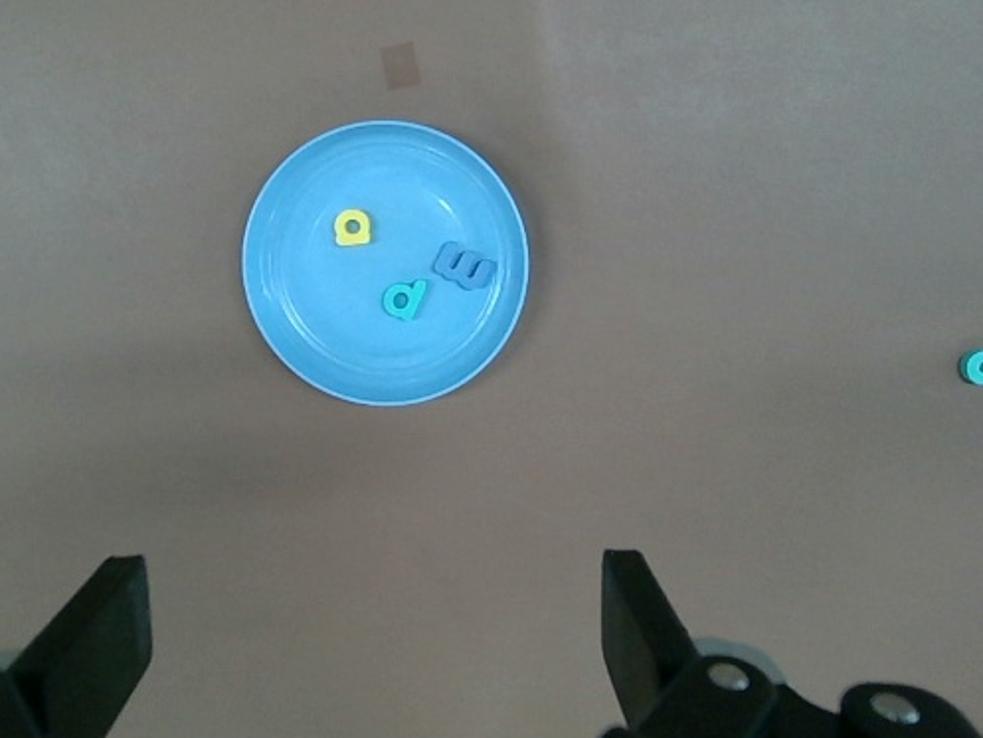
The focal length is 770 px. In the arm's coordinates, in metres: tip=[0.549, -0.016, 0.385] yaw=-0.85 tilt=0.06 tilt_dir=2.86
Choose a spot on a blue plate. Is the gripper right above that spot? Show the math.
Blue plate: pixel (378, 323)
Spot straight below the gripper: (441, 299)
Error right in the image ~ -0.046 m
Error up in the image ~ -0.017 m
Image right, in the arm's axes = (cos(yaw), sin(yaw)) = (cos(-0.85), sin(-0.85)) = (0.660, -0.751)
Image up, in the arm's axes = (-sin(yaw), cos(yaw)) = (0.751, 0.660)
Move = error right * image right + error up * image up = -0.046 * (0.660, -0.751) + (-0.017) * (0.751, 0.660) = (-0.043, 0.023) m
Goal = tip + move = (0.549, -0.016) + (-0.043, 0.023) = (0.506, 0.007) m
Length of the move = sqrt((-0.043)**2 + 0.023**2) = 0.049 m
Lined up (within 0.02 m)? 0.049 >= 0.02, so no
